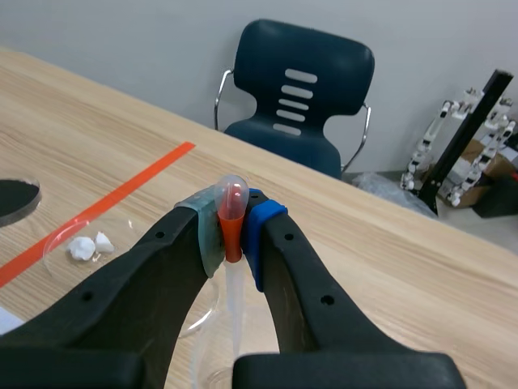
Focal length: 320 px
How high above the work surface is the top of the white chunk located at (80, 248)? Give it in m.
0.017
